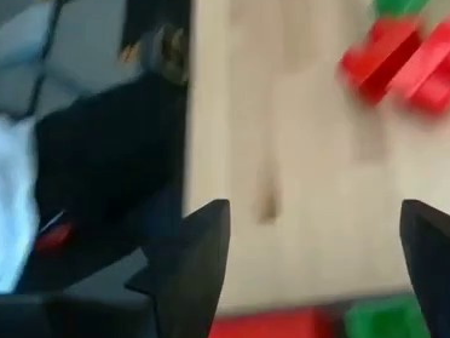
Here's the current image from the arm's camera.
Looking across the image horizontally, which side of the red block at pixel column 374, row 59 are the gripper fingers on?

left

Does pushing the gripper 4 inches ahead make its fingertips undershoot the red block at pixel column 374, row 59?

yes

